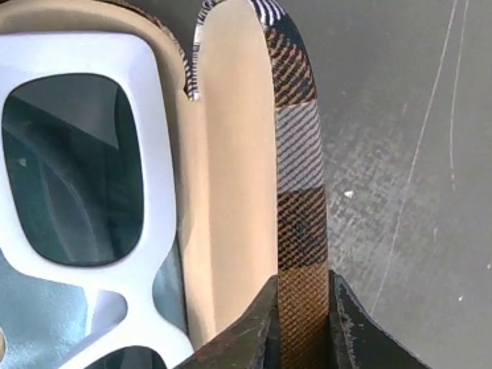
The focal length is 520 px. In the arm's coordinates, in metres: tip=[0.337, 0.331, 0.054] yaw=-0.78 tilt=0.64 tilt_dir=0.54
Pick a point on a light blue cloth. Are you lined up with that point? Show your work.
Light blue cloth: at (40, 314)
Going straight down, the gripper lands at: (291, 245)
Offset right in the picture ~ -0.071 m
Offset up in the picture ~ -0.003 m
Picture right, in the arm's axes = (cos(yaw), sin(yaw)) = (cos(-0.78), sin(-0.78)) = (0.711, -0.703)
Picture up, in the arm's axes = (-sin(yaw), cos(yaw)) = (0.703, 0.711)
Move = offset right * picture right + offset up * picture up = -0.071 * (0.711, -0.703) + (-0.003) * (0.703, 0.711) = (-0.053, 0.048) m
Target = tip + move = (0.337, 0.331) + (-0.053, 0.048) = (0.284, 0.379) m
Length of the move = sqrt((-0.053)**2 + 0.048**2) = 0.072 m
Lined up (within 0.02 m)? 0.072 >= 0.02, so no
